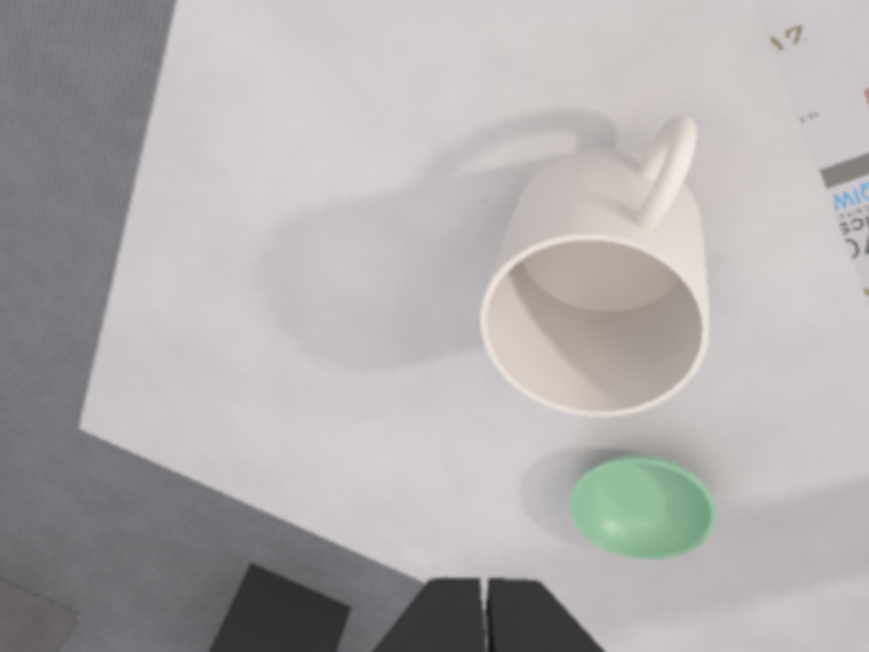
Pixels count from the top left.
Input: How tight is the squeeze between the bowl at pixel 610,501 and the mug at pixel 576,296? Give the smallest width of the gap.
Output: about 85 mm
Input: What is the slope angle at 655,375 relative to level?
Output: about 89°
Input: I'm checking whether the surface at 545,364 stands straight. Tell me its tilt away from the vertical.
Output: about 1°
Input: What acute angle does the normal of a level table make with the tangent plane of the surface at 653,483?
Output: about 90°
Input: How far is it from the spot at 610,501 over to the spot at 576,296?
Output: about 150 mm
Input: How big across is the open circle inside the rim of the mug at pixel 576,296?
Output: about 91 mm
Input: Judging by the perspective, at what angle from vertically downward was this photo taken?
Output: about 38°
